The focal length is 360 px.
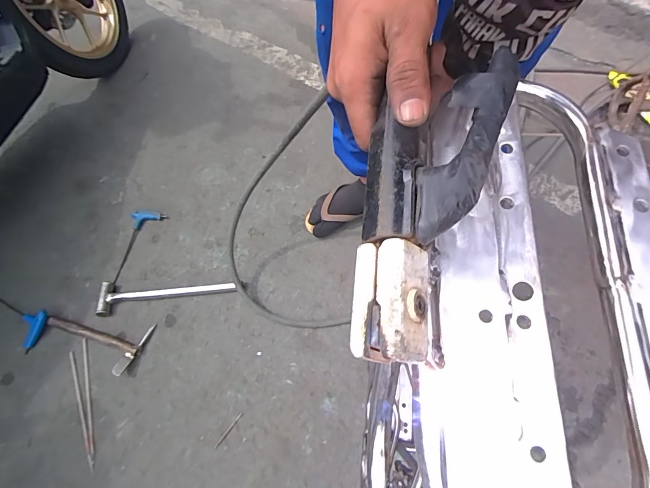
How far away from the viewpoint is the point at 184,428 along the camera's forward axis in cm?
67.0

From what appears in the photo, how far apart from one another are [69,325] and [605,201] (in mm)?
921

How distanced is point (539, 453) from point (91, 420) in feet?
2.522

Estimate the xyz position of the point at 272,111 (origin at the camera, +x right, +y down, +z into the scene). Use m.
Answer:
(-0.158, -0.400, 1.088)

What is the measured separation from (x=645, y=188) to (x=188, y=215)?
2.880ft

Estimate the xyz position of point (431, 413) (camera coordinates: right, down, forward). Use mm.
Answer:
(63, 100, 213)

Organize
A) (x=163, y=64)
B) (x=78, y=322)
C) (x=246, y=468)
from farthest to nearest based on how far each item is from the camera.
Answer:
(x=163, y=64) → (x=78, y=322) → (x=246, y=468)

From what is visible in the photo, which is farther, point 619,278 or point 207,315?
point 207,315

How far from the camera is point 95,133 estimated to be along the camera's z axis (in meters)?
1.075

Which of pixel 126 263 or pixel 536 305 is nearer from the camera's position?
pixel 536 305

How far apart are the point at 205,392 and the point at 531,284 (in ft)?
2.146

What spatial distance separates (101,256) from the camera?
865 millimetres

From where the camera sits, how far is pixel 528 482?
0.192m

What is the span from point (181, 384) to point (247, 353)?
136 millimetres

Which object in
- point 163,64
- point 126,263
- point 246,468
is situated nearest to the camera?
point 246,468

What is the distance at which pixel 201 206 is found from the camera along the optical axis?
3.046 ft

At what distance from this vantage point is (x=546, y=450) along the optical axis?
0.196 metres

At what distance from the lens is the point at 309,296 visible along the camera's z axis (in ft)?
2.605

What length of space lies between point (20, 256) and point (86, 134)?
16.57 inches

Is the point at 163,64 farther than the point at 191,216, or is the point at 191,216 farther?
the point at 163,64

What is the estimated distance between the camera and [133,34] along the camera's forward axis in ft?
4.156

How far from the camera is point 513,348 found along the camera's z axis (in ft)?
0.707

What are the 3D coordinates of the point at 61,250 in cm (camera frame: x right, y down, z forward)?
(-64.2, 1.6, 87.6)
